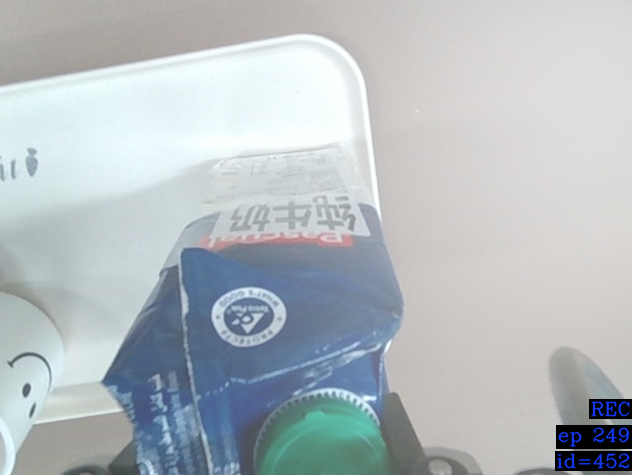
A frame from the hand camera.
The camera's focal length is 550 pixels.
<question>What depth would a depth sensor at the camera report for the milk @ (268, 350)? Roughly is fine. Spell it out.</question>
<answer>twelve centimetres</answer>
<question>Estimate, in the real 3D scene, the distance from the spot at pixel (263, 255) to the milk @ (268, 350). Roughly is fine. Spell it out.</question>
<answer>three centimetres</answer>
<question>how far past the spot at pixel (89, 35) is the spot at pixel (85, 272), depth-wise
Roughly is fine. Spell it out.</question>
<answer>five centimetres</answer>
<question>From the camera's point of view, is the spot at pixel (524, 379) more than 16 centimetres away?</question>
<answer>yes</answer>
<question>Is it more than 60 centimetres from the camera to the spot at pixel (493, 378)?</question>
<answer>no</answer>
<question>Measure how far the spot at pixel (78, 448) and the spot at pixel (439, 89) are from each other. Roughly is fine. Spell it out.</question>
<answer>thirty-six centimetres</answer>
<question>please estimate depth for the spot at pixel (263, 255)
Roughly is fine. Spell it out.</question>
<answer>fifteen centimetres</answer>
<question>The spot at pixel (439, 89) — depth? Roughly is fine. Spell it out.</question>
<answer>thirty-one centimetres</answer>
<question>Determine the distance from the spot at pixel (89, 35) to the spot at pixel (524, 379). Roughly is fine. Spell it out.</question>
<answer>thirty-six centimetres</answer>
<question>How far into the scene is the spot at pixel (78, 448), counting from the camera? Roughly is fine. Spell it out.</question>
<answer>forty-one centimetres</answer>
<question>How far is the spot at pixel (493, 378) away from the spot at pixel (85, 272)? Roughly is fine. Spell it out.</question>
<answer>twenty-nine centimetres</answer>
